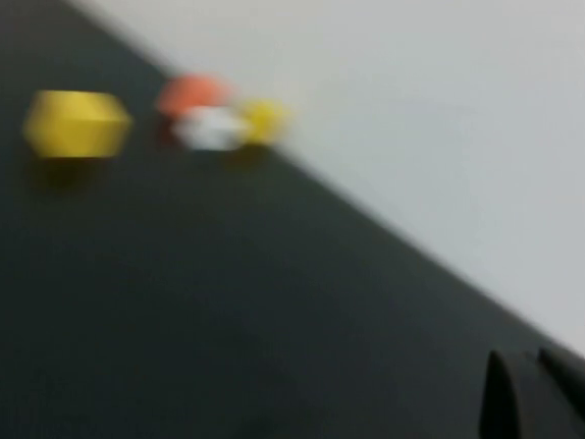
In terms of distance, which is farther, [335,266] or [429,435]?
[335,266]

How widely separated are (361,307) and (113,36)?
394 mm

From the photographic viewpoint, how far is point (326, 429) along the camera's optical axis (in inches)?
15.80

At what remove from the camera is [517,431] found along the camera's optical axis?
0.09 meters

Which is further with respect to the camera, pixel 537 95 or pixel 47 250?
pixel 537 95

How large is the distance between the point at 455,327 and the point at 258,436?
11.14 inches

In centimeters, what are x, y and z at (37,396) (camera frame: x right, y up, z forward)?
(-12.8, -8.9, 31.2)

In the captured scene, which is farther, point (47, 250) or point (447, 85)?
point (447, 85)

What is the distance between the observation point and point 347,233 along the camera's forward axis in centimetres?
61.4

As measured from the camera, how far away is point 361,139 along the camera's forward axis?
2.095ft

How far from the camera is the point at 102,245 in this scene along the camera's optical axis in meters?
0.42

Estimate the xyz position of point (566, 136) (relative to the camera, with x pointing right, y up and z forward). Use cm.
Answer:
(25.2, 7.6, 57.8)

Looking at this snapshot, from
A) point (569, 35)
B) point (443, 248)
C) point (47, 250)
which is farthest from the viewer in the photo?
point (443, 248)

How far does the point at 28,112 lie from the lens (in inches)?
19.19

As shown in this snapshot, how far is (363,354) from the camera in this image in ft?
1.58

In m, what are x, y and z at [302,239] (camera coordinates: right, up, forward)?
(0.009, -0.019, 0.562)

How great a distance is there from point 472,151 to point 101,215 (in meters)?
0.36

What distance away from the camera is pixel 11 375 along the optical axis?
0.31 m

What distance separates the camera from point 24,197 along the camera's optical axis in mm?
415

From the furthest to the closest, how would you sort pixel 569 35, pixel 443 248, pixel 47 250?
pixel 443 248, pixel 569 35, pixel 47 250

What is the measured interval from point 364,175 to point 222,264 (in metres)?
0.23

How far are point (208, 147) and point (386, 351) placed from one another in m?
0.25

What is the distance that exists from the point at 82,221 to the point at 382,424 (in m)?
0.25
